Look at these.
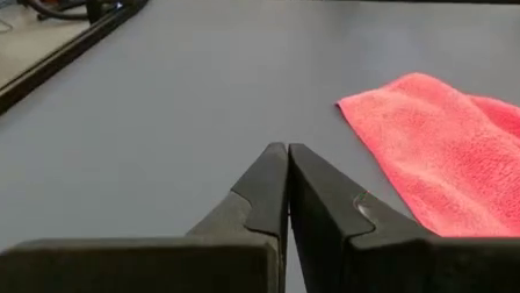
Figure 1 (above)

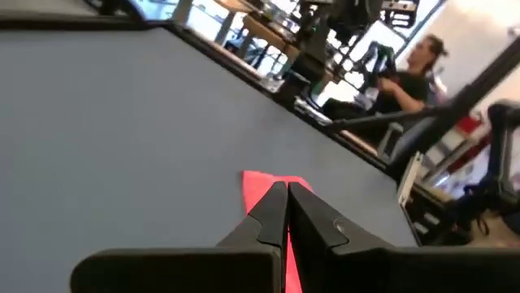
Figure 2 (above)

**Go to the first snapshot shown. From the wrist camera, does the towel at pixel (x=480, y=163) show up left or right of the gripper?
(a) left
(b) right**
(b)

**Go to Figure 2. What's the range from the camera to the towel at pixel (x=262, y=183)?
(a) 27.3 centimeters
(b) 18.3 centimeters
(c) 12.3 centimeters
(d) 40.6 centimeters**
(d)

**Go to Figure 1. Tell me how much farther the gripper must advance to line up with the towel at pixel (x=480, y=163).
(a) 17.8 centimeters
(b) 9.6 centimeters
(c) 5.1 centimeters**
(a)

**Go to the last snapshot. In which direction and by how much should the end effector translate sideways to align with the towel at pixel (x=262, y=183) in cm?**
1.2 centimeters to the left.

